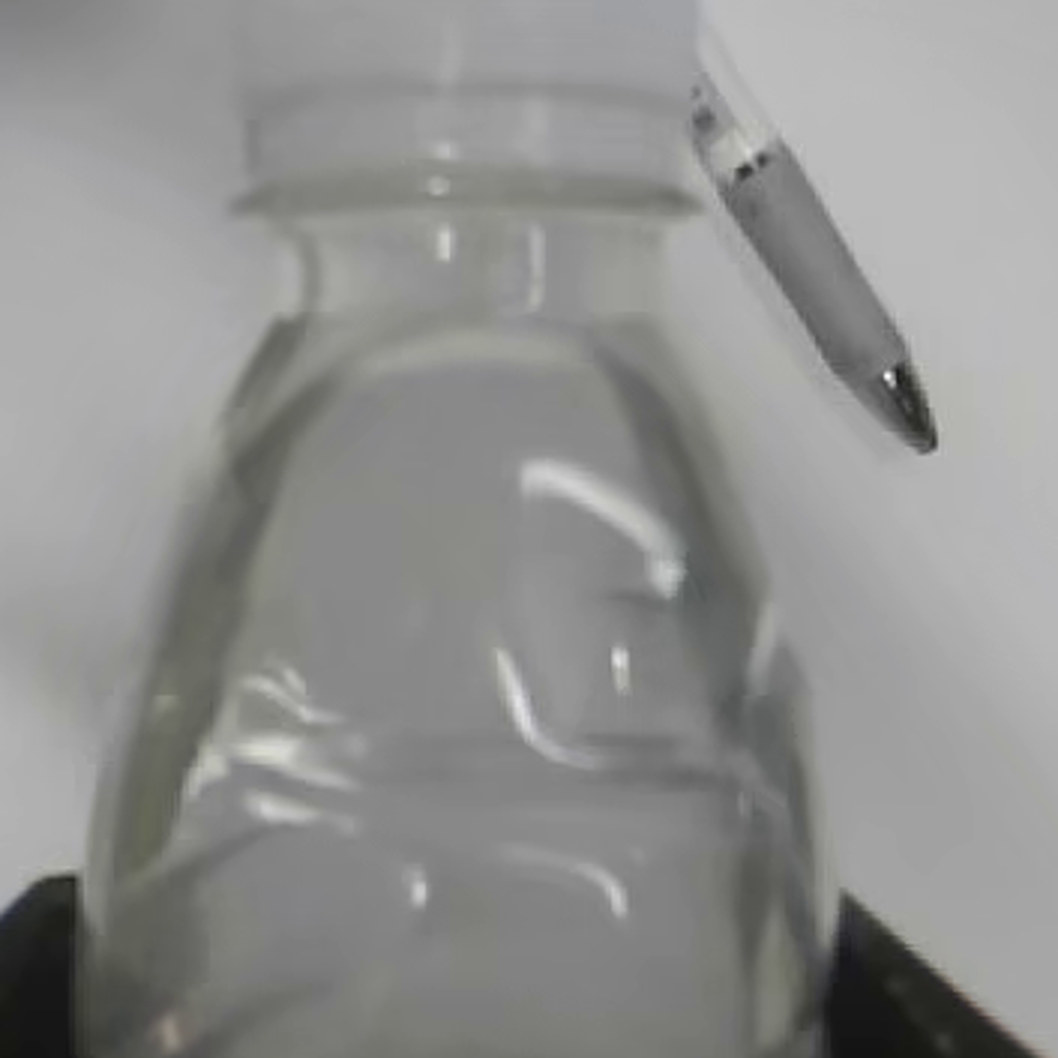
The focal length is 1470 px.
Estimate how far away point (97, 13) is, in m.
0.216
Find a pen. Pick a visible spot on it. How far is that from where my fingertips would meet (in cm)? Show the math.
Where the fingertips would meet: at (430, 982), depth ≈ 12.0 cm
Pen: at (756, 175), depth ≈ 22.4 cm
Forward = object depth - fingertip depth = 22.4 - 12.0 = 10.4 cm
Right of the fingertips ≈ 5.1 cm
Down from the fingertips ≈ -9.5 cm
Distance = √(forward² + right² + down²) = √(10.4² + 5.1² + (-9.5)²) = 15.0 cm
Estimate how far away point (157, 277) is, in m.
0.223
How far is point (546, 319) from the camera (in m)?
0.233
